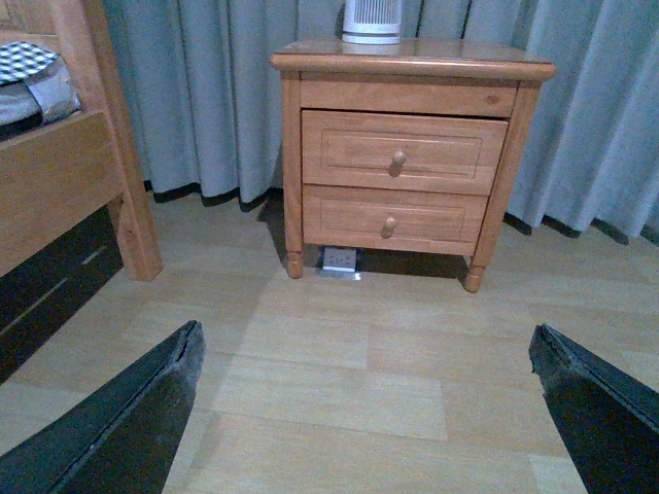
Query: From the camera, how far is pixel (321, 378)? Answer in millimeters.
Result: 737
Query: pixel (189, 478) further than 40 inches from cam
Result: no
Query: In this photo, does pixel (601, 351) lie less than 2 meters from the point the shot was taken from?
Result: yes
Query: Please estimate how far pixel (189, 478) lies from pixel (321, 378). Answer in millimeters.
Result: 261
